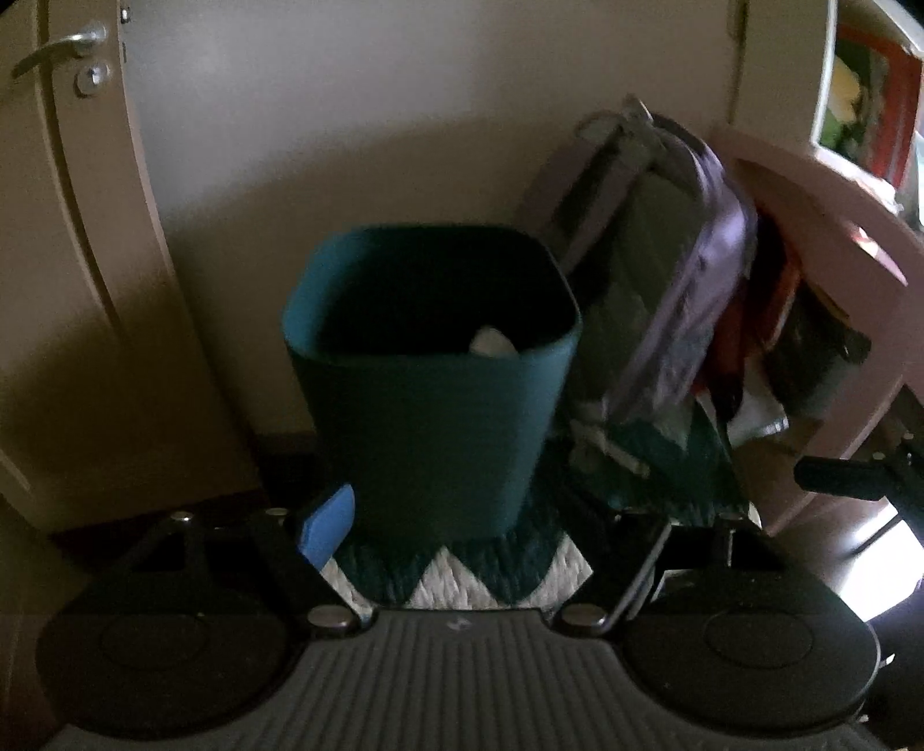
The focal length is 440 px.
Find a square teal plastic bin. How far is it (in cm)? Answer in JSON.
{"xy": [438, 404], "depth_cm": 29.0}
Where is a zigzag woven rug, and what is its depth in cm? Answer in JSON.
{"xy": [462, 577], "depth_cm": 43.9}
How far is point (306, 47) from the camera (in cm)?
43.9
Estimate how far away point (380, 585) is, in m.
0.430
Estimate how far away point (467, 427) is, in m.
0.311
